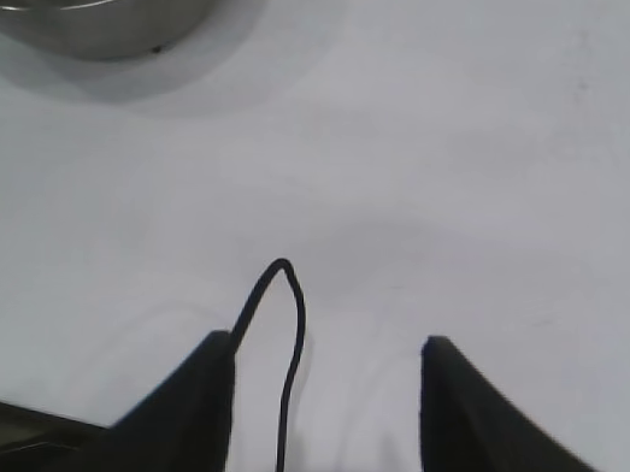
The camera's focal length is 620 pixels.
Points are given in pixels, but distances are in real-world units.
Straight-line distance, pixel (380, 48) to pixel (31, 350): 24.2 centimeters.
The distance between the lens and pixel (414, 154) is 32.9 centimeters.
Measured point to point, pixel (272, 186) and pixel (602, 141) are 18.0 centimeters apart.
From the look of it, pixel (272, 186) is 32.2 centimeters from the camera.
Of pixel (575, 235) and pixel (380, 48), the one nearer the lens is pixel (575, 235).
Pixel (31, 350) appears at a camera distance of 29.0 centimeters.
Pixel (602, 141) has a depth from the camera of 33.2 centimeters.
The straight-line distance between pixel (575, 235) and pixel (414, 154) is 9.1 centimeters.
